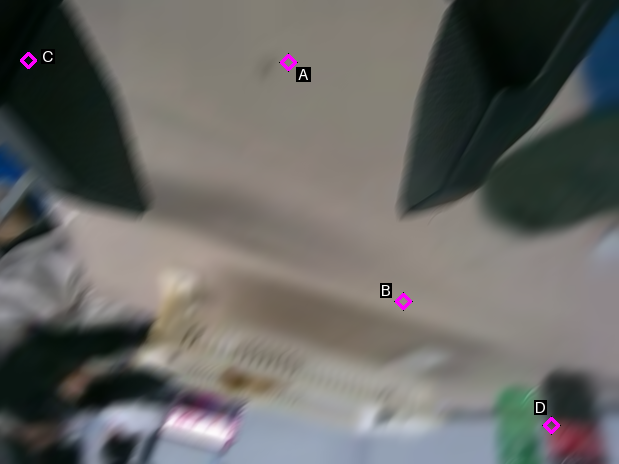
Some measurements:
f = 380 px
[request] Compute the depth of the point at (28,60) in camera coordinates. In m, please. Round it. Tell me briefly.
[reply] The distance from the camera to the point at (28,60) is 0.06 metres.
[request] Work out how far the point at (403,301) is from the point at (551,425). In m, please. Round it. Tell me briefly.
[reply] Measured in 3D, the distance from the point at (403,301) to the point at (551,425) is 0.25 metres.
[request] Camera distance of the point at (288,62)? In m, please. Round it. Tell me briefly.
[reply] The depth of the point at (288,62) is 0.19 metres.
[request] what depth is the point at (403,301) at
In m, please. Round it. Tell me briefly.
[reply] The point at (403,301) appears at a camera distance of 0.41 metres.
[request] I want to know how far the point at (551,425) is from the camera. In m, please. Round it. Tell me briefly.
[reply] Relative to the camera, the point at (551,425) sits at a depth of 0.45 metres.
